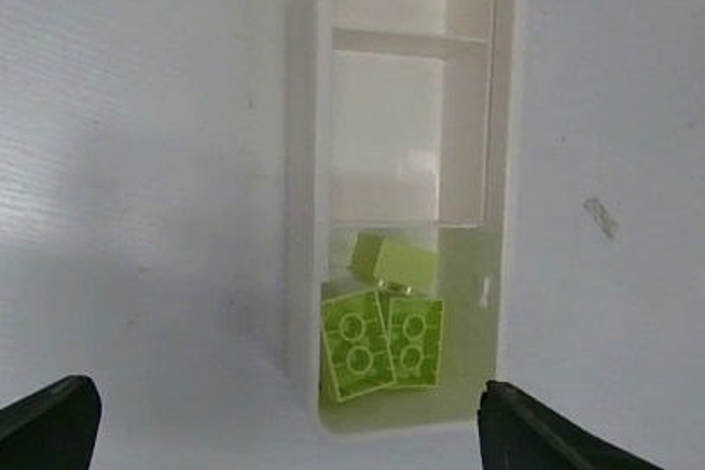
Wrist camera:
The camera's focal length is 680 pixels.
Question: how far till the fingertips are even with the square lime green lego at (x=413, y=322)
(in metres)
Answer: 0.131

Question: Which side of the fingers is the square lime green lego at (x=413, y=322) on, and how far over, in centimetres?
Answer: 5.9 right

